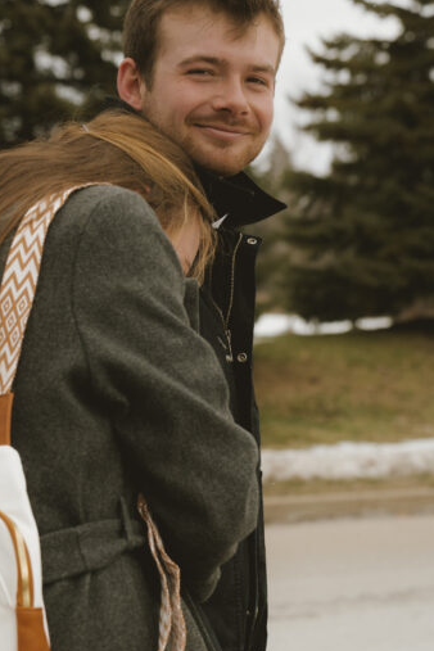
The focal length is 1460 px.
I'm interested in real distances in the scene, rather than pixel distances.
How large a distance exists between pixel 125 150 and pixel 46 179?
0.13 metres

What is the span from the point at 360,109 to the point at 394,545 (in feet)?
53.4

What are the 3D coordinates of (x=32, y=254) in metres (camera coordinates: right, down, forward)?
(-0.21, -0.08, 1.68)

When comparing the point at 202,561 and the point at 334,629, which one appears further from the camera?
the point at 334,629

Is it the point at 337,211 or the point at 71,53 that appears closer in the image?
the point at 71,53

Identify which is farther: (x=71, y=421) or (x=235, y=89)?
(x=235, y=89)

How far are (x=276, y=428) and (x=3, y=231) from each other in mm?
15171

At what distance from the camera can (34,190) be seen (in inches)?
69.7

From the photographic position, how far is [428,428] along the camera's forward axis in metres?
17.4

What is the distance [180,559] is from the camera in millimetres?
1734

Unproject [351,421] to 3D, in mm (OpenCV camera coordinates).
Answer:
(1624, 1169, 17778)

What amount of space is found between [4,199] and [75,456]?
0.33m

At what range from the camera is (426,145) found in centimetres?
2578

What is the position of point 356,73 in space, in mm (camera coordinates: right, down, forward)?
(2449, -4431, 26398)

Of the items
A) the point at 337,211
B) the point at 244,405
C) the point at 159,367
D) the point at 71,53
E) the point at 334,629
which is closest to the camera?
the point at 159,367

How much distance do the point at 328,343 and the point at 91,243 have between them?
2269 cm

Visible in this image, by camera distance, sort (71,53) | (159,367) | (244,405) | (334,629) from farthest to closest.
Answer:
(71,53) → (334,629) → (244,405) → (159,367)

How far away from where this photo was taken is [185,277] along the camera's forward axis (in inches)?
72.5

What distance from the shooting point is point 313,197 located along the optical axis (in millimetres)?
26376

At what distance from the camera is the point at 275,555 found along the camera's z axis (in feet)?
33.0

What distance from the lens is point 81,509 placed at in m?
1.67

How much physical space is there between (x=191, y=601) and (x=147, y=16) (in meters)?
0.87

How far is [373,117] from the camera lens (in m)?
25.8
